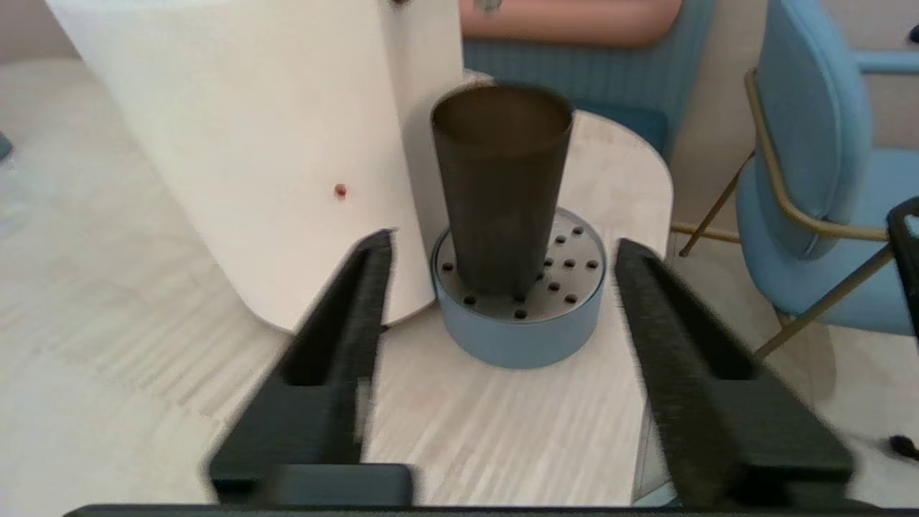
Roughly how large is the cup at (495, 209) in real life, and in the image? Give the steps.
Actual size ≈ 13.5 cm
Edge pixels: (489, 293), (504, 86)
Size in the image = sqrt((504 - 489)^2 + (293 - 86)^2) = 208 px
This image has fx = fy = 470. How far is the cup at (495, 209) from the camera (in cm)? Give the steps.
Distance = focal length * actual size / size in the image = 470 * 13.5 / 208 = 30.5 cm
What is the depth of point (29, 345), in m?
0.422
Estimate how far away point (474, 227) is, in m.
0.285
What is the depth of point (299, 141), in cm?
25.4
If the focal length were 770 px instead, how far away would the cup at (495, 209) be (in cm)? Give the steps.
Distance = focal length * actual size / size in the image = 770 * 13.5 / 208 = 50.0 cm
